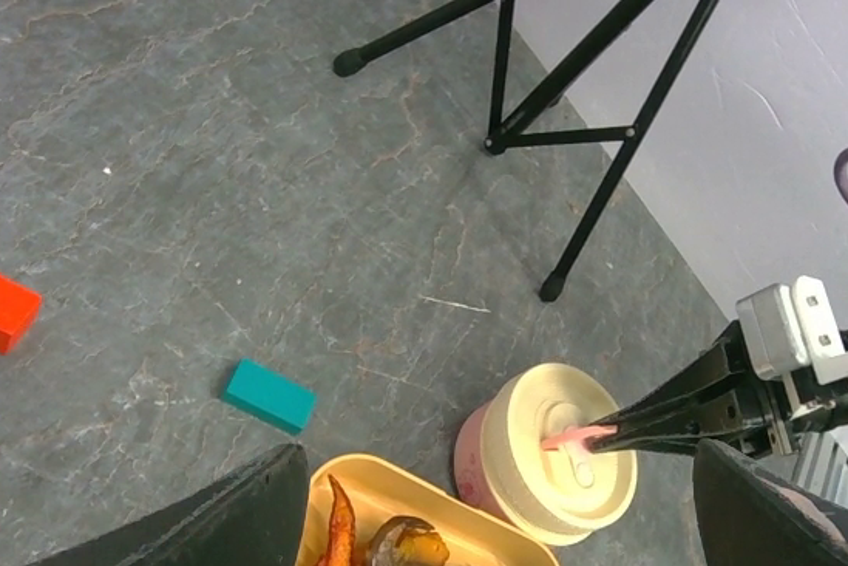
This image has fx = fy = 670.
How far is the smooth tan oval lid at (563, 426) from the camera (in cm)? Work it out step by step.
True size ≈ 11.5 cm
Opposite edges: (540, 365), (600, 526)
Size in pixels = √((600 - 540)² + (526 - 365)²) = 172 px
Distance from the camera = focal length · true size / size in pixels = 670 · 11.5 / 172 = 44.8 cm
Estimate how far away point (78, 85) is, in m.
0.406
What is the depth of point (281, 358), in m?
0.422
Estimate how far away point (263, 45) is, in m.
0.516
